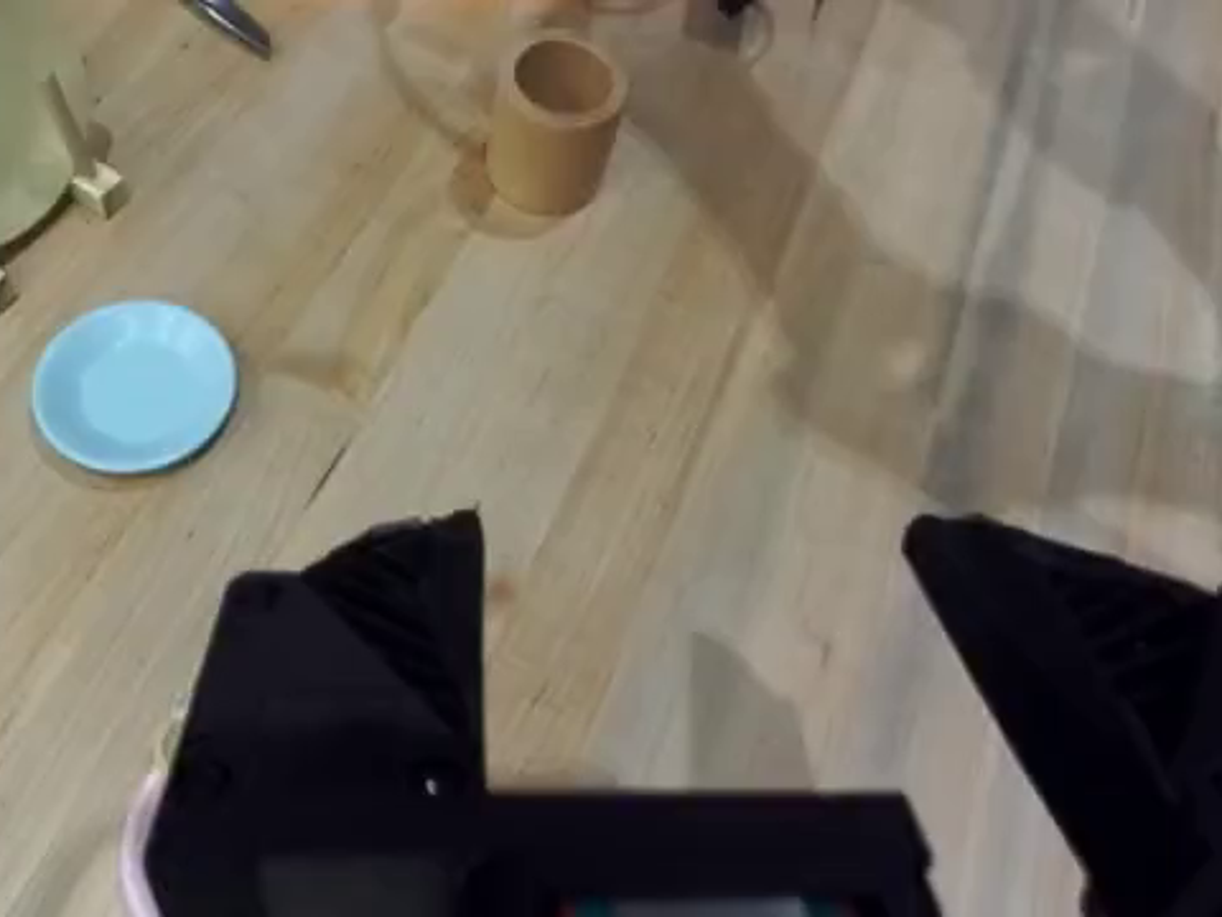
Input: Set the gripper width for the plate at x=133, y=385: how wide is it?
[a] 7.7 cm [b] 1.9 cm [c] 0.9 cm [d] 3.8 cm
Output: a
Input: How far back from the lens is the plate at x=133, y=385?
[a] 37.5 cm [b] 77.2 cm
Output: a
